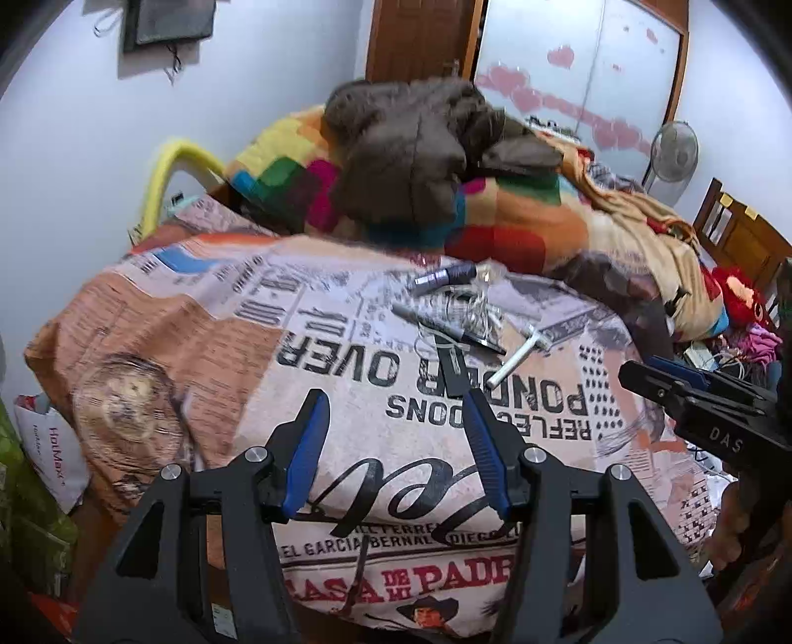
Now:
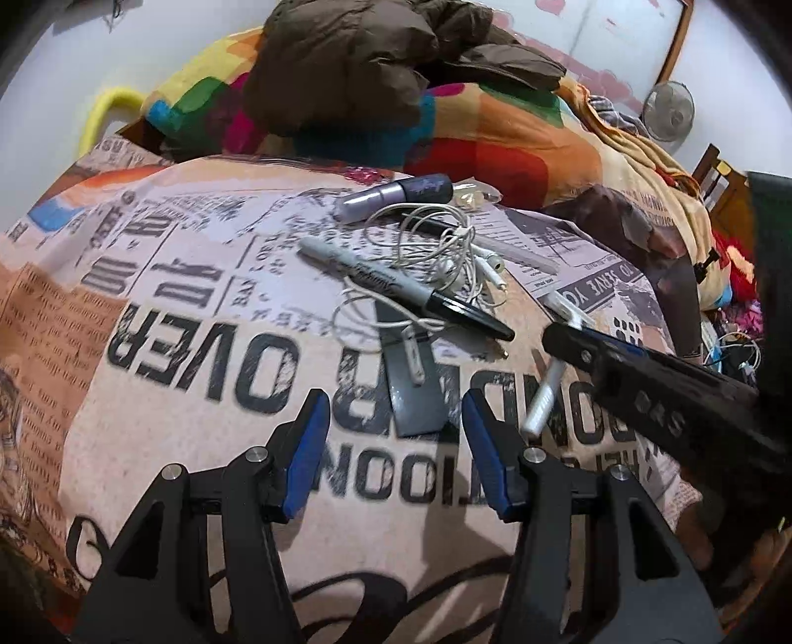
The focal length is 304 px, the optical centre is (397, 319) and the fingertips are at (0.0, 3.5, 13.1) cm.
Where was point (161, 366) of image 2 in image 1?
[321, 365]
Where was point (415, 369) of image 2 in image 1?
[456, 368]
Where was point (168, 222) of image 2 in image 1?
[297, 283]
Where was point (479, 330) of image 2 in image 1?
[488, 350]
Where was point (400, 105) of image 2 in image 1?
[443, 213]
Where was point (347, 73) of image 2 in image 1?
[411, 192]
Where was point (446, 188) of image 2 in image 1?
[472, 271]
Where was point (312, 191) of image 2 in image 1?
[391, 271]
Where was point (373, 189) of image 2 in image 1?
[430, 273]
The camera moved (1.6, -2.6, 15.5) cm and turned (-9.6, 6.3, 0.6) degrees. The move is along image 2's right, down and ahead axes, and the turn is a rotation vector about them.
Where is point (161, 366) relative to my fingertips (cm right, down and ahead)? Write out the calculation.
Same point in image 1: (321, 365)
Lens distortion: too large to triangulate
Estimated depth ≈ 11.7 cm
Right of the camera ≈ -11.8 cm
Down from the camera ≈ 2.3 cm
Offset = (right, down, depth) - fingertips = (-11.8, 2.3, 11.7) - (0.0, 3.5, 13.1) = (-11.8, -1.2, -1.4) cm
If I closed now, would that point be between the fingertips? no
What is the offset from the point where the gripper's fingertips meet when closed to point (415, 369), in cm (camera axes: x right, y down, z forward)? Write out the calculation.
Same point in image 1: (456, 368)
Lens distortion: small
Corrected for the turn = (456, 368) rotated by (9.6, -6.3, -0.6) degrees = (422, 316)
Parallax in y = 316 - 369 = -53 px
Pixels from centre = 316 - 319 = -3 px
Depth = (focal length * move down - pixels from centre * move ahead) / parallax = (304 * (-2.6) - (-3) * 15.5) / (-53) = (-790.4 - (-46.5)) / (-53) = -743.9 / (-53) = 14.0 cm
Right of the camera = (x - centre x) * depth / focal length = (415 - 397) * 14.0 / 304 = 0.8 cm
Down from the camera = (y - centre y) * depth / focal length = (369 - 319) * 14.0 / 304 = 2.3 cm
Offset = (right, down, depth) - fingertips = (0.8, 2.3, 14.0) - (0.0, 3.5, 13.1) = (0.8, -1.2, 0.9) cm
If I closed now, would that point be between the fingertips? maybe
